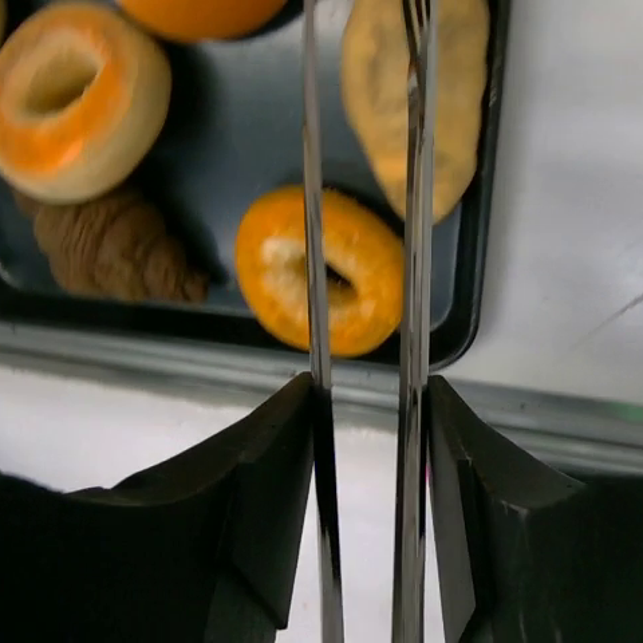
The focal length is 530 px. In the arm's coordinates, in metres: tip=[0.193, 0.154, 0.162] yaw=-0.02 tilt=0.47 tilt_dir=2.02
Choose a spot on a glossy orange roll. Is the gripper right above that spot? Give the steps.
Glossy orange roll: at (74, 99)
Spot straight below the gripper: (444, 234)
Error right in the picture ≈ -0.181 m
Error up in the picture ≈ 0.065 m
Picture right, in the arm's axes = (cos(yaw), sin(yaw)) = (cos(-0.02), sin(-0.02)) = (1.000, -0.020)
Picture up, in the arm's axes = (-sin(yaw), cos(yaw)) = (0.020, 1.000)
Move = error right × picture right + error up × picture up = -0.181 × (1.000, -0.020) + 0.065 × (0.020, 1.000) = (-0.180, 0.069) m
New position = tip + move = (0.193, 0.154) + (-0.180, 0.069) = (0.013, 0.223) m
Length of the move = √((-0.180)² + 0.069²) = 0.193 m
Lined up (within 0.02 m)? 0.193 ≥ 0.02, so no
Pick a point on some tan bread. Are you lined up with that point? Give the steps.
Tan bread: at (374, 66)
Spot straight below the gripper: (444, 234)
Error right in the picture ≈ -0.027 m
Error up in the picture ≈ 0.080 m
Picture right, in the arm's axes = (cos(yaw), sin(yaw)) = (cos(-0.02), sin(-0.02)) = (1.000, -0.020)
Picture up, in the arm's axes = (-sin(yaw), cos(yaw)) = (0.020, 1.000)
Move = error right × picture right + error up × picture up = -0.027 × (1.000, -0.020) + 0.080 × (0.020, 1.000) = (-0.025, 0.081) m
New position = tip + move = (0.193, 0.154) + (-0.025, 0.081) = (0.168, 0.235) m
Length of the move = √((-0.025)² + 0.081²) = 0.085 m
Lined up (within 0.02 m)? 0.085 ≥ 0.02, so no
